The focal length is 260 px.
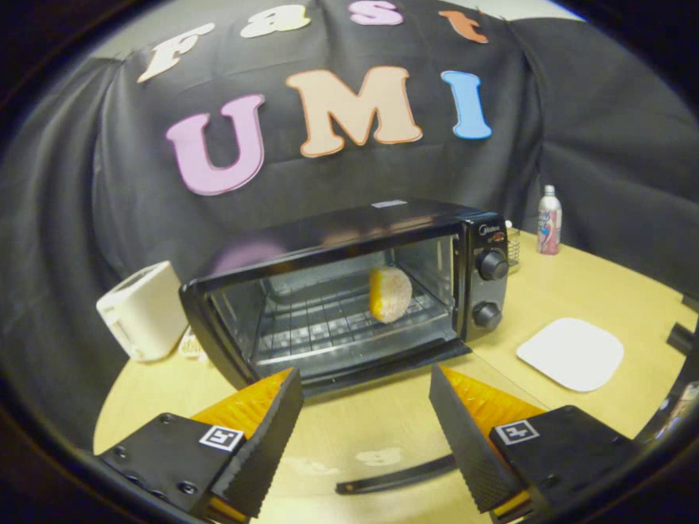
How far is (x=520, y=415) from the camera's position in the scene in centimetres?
6.7

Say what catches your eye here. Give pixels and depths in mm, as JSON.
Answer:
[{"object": "food", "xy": [391, 293], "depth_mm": 266}, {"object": "toaster oven", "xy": [345, 292], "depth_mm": 400}, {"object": "lowered door", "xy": [363, 442], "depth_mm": 201}]

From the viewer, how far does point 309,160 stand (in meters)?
0.636

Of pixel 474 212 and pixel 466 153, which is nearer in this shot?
pixel 474 212

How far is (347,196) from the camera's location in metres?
0.693

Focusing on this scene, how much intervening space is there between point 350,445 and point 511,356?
0.233m

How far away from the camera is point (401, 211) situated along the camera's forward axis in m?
0.310

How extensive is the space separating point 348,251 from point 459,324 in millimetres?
182

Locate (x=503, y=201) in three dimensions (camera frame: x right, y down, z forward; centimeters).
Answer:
(54.3, -25.6, 78.5)

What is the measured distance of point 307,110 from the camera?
1.895 ft

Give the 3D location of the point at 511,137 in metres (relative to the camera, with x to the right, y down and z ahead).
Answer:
(0.559, -0.513, 0.677)

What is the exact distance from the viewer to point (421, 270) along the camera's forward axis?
0.344 m

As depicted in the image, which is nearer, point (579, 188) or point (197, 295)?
point (197, 295)

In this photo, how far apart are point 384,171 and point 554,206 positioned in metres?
0.468

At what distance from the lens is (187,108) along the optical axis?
0.506m

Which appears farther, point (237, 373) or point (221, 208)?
point (221, 208)

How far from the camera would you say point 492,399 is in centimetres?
8.5

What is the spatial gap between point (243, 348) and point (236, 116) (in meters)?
0.671
